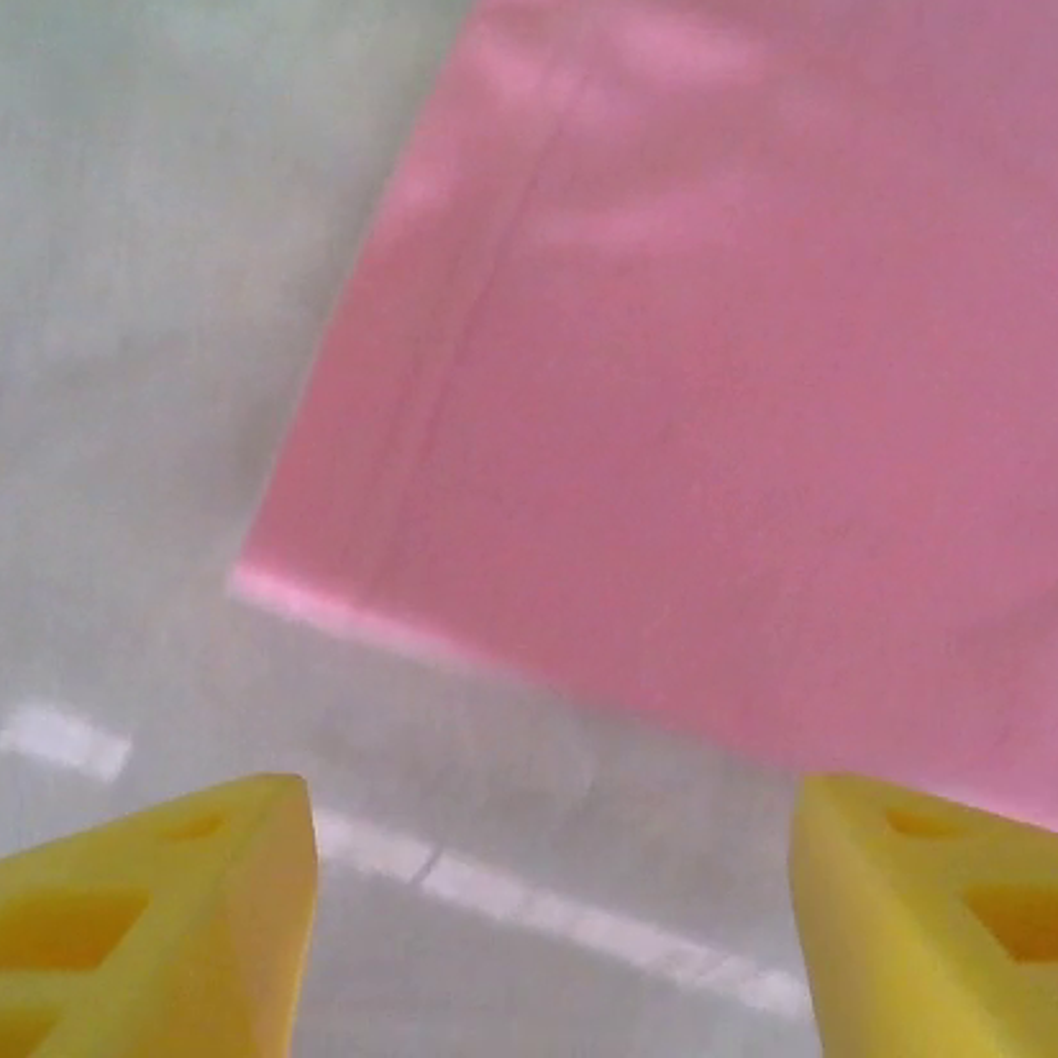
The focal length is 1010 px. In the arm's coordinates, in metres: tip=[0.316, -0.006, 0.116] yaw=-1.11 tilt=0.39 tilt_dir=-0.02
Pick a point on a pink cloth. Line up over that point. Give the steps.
Pink cloth: at (851, 354)
Going straight down, the gripper lands at: (449, 574)
Error right in the picture ≈ 0.079 m
Error up in the picture ≈ 0.041 m
Picture right, in the arm's axes = (cos(yaw), sin(yaw)) = (cos(-1.11), sin(-1.11)) = (0.445, -0.896)
Picture up, in the arm's axes = (-sin(yaw), cos(yaw)) = (0.896, 0.445)
Move = error right × picture right + error up × picture up = 0.079 × (0.445, -0.896) + 0.041 × (0.896, 0.445) = (0.072, -0.053) m
New position = tip + move = (0.316, -0.006) + (0.072, -0.053) = (0.388, -0.059) m
Distance to move = √(0.072² + (-0.053)²) = 0.089 m
Lined up before moving (within 0.02 m)? 0.089 ≥ 0.02, so no
